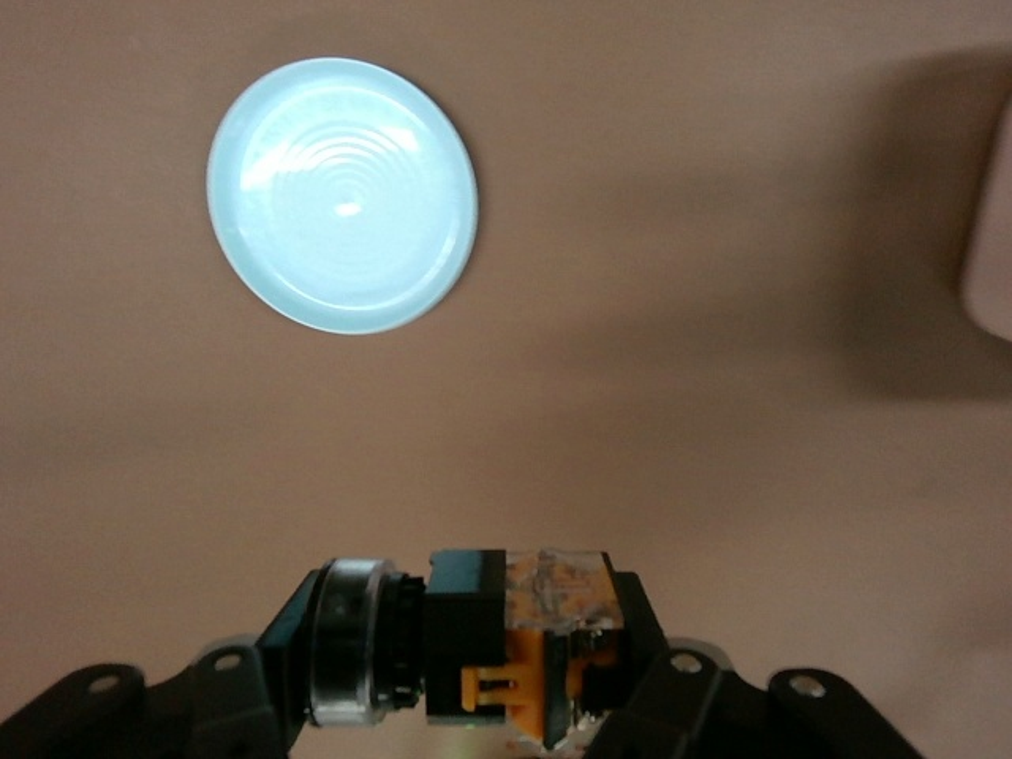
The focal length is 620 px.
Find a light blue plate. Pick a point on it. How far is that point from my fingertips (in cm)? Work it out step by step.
Where the fingertips would meet: pixel (472, 617), depth ≈ 16.4 cm
Light blue plate: pixel (342, 193), depth ≈ 43.6 cm
Ahead = object depth − fingertip depth = 43.6 − 16.4 = 27.2 cm
Right of the fingertips ≈ -11.0 cm
Down from the fingertips ≈ -20.0 cm
Total distance = √(ahead² + right² + down²) = √(27.2² + (-11.0)² + (-20.0)²) = 35.5 cm
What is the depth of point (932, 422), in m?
0.509
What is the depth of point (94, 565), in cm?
54.7
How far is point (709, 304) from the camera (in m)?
0.473
